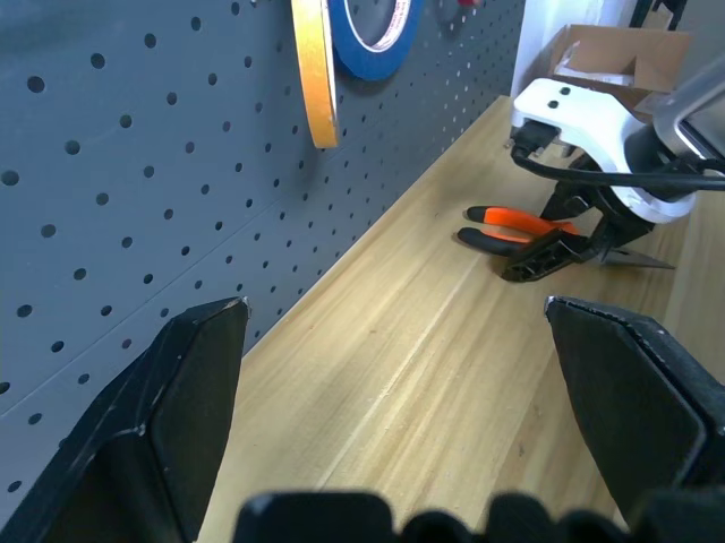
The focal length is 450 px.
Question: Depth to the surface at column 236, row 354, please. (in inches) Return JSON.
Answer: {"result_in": 3.8}

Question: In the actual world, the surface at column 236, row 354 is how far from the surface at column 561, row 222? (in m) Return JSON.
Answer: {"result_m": 0.336}

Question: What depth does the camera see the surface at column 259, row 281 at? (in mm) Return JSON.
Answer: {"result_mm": 294}

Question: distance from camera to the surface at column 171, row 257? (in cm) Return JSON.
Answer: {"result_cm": 22.8}

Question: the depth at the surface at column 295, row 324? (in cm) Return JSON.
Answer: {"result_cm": 32.6}

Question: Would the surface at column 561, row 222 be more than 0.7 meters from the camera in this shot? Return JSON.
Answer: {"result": false}

